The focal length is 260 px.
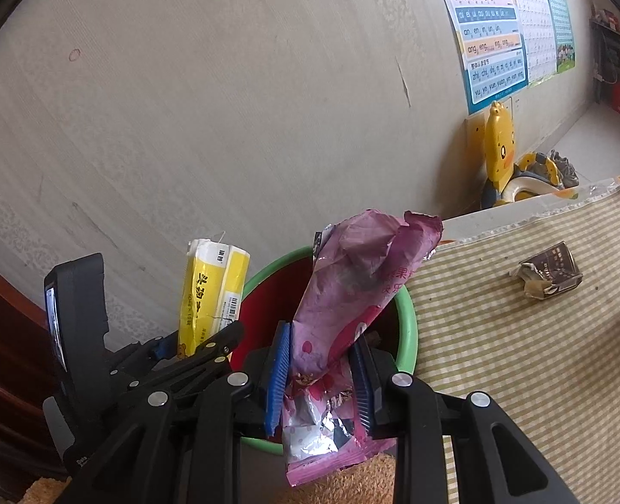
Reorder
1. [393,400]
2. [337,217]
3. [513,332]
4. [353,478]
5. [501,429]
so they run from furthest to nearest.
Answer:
[337,217], [513,332], [353,478], [393,400], [501,429]

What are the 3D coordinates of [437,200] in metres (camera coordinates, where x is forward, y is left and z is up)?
(0.639, -0.338, 0.141)

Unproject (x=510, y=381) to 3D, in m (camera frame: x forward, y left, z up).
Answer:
(0.164, -0.181, -0.114)

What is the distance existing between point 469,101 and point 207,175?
0.612m

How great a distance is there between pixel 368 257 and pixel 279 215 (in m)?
0.392

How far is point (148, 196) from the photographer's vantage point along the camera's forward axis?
0.351 m

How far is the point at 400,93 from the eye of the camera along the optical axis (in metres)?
0.416

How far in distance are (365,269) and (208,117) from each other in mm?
344

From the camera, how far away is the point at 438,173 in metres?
0.582

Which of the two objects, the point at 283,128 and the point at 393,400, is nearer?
the point at 393,400

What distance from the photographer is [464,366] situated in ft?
0.639

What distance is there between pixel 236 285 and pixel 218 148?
0.249 metres

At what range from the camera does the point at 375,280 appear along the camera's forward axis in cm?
9.5

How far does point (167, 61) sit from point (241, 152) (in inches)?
7.43

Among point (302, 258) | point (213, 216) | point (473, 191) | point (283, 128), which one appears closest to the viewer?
point (302, 258)

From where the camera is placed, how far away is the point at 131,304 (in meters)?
0.444

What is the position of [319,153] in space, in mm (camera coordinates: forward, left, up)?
(436, -15, 171)

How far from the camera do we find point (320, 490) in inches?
5.67

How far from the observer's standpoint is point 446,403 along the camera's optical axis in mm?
65

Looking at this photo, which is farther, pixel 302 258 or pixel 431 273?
pixel 302 258

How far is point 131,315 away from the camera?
0.459 meters

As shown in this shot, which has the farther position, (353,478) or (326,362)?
(353,478)

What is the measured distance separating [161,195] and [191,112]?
13.7cm
